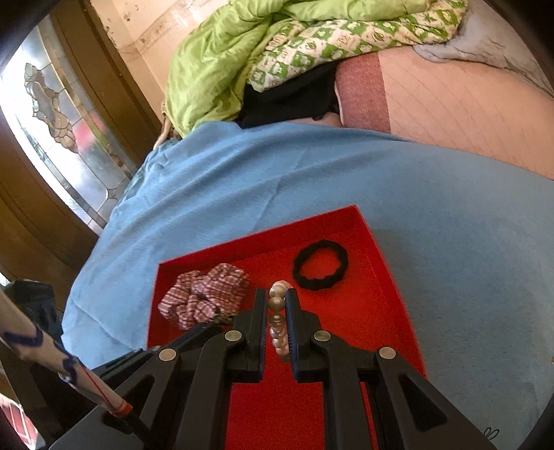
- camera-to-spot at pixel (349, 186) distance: 27.0 cm
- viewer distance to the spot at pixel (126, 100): 64.2 cm
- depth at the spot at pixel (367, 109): 32.5 cm
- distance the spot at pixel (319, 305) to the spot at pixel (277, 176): 20.4 cm
